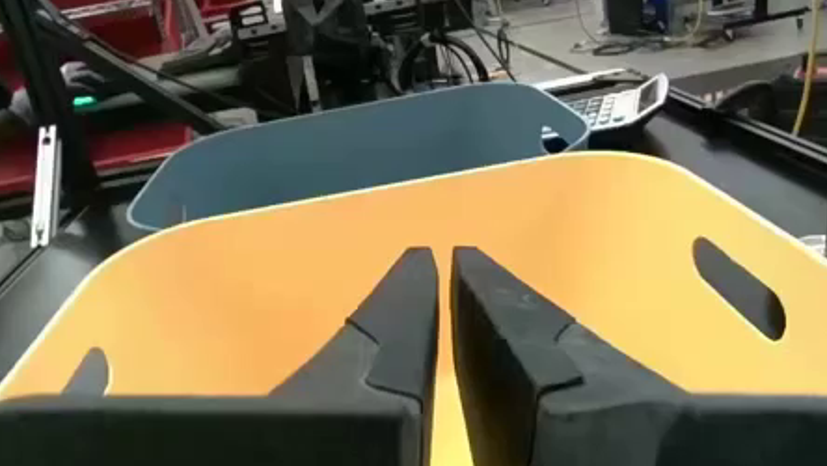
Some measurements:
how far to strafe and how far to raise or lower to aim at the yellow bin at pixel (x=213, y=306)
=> Left 95 mm / down 116 mm.
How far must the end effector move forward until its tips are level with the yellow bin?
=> 167 mm.
